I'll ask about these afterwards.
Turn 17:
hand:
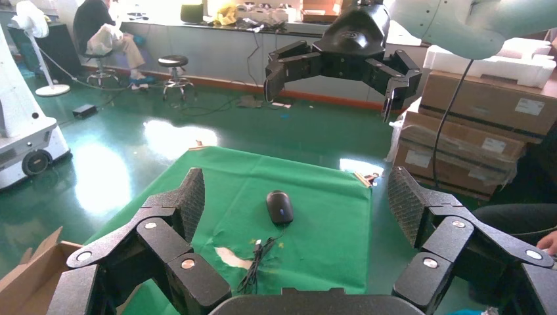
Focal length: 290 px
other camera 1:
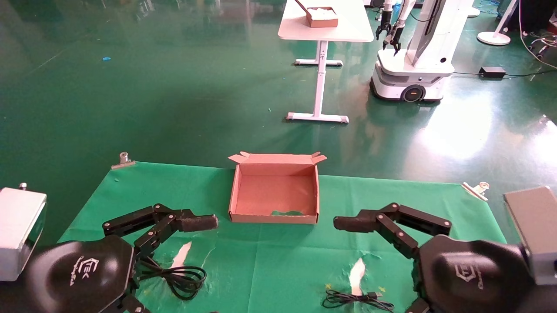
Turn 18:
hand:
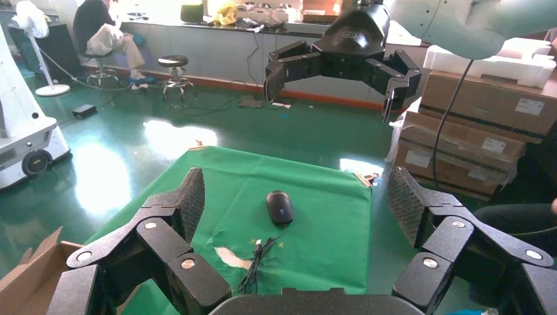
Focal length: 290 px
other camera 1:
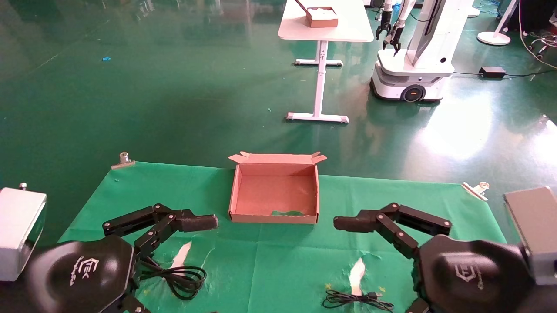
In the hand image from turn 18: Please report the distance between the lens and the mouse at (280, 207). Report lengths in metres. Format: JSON {"value_m": 0.673}
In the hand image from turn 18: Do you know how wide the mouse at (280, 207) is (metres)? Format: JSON {"value_m": 0.060}
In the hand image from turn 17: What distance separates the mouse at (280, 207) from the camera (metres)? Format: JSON {"value_m": 0.671}
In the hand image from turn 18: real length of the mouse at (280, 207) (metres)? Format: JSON {"value_m": 0.087}
